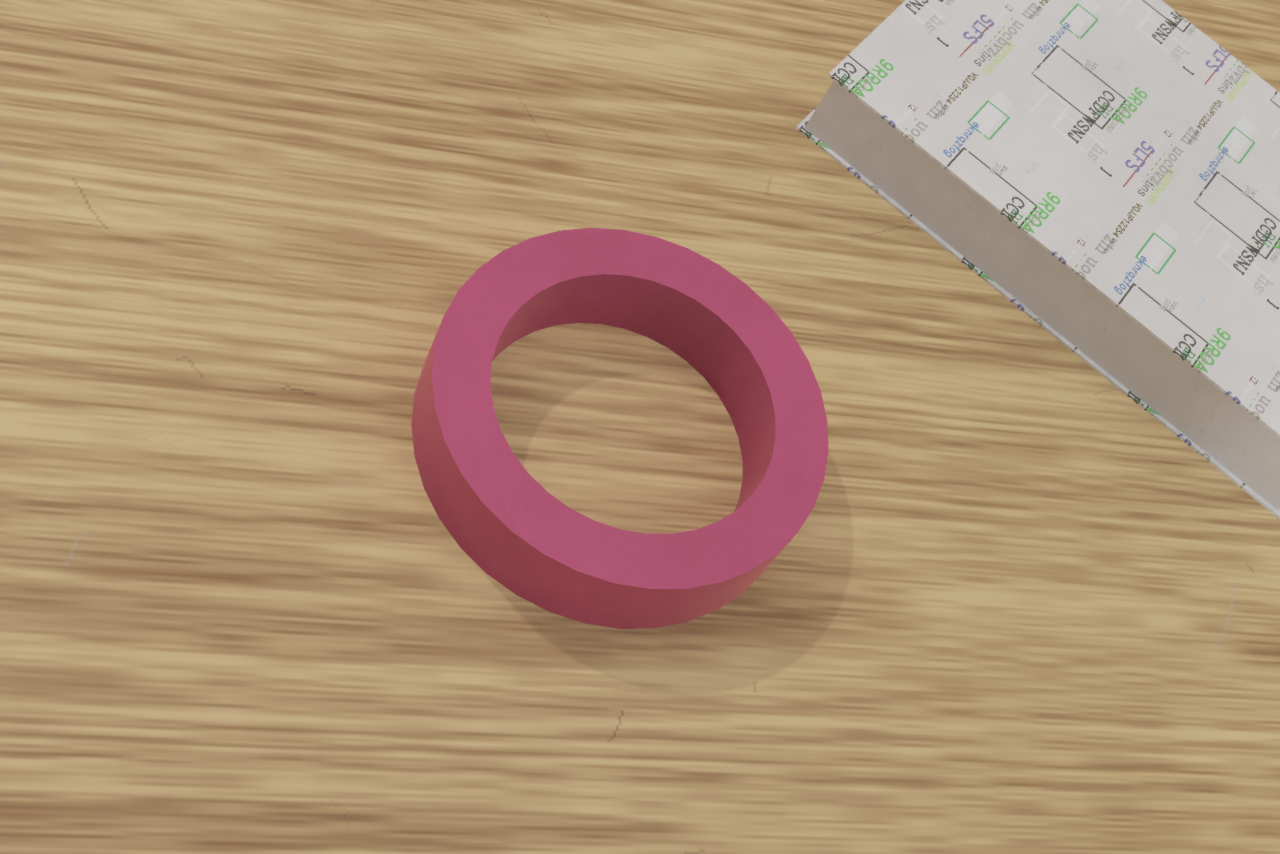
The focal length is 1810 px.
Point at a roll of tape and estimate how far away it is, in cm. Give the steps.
Position in the image: (562, 539)
Opposite edges: (434, 338), (803, 522)
Size in the image = sqrt((803 - 434)^2 + (522 - 338)^2) = 412 px
Real size ≈ 10.3 cm
Depth = focal length * real size / size in the image = 1810 * 10.3 / 412 = 45.2 cm
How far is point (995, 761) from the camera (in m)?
0.468
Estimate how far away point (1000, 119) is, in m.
0.550
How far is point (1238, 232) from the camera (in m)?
0.559
